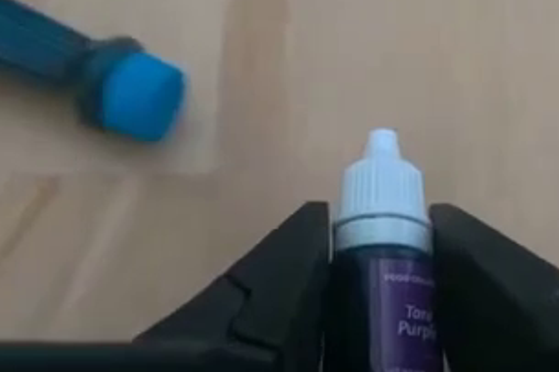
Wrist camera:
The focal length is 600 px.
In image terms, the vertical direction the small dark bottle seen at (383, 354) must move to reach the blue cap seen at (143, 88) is up.
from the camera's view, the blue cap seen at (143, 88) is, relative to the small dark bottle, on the left.
